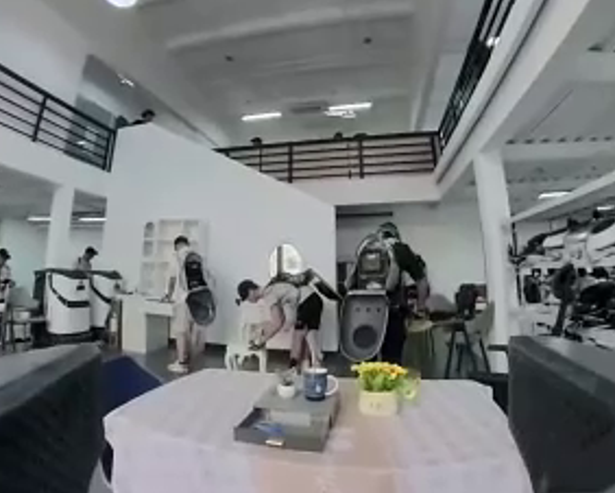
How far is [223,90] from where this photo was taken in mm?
7729

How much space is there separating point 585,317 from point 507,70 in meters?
1.869

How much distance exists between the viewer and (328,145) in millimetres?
5925

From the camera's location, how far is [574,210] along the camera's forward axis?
7.814 feet

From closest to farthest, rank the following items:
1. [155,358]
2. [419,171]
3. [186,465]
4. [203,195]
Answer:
[186,465]
[155,358]
[203,195]
[419,171]

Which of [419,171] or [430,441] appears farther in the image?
[419,171]

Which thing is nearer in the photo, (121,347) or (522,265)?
(522,265)

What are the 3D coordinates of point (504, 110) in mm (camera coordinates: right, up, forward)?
(1609, 1056, 2256)

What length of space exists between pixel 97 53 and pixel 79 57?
0.380 metres

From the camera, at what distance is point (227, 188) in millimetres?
4557

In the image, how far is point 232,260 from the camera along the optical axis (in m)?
4.513

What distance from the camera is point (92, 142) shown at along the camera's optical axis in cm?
472.4

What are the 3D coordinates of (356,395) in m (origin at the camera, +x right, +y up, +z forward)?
(0.171, -0.539, 1.152)

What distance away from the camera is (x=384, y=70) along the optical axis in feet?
22.720

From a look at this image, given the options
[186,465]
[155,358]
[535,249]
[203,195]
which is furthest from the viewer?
[203,195]

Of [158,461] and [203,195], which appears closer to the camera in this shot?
[158,461]

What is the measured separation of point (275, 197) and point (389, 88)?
17.068ft

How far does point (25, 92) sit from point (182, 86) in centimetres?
391.8

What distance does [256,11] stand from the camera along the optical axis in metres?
5.260

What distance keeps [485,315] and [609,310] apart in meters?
1.388

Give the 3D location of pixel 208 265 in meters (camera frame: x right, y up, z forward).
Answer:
(-1.384, -0.280, 4.553)

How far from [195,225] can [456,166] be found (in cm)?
366.4

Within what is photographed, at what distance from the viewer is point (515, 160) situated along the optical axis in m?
3.456
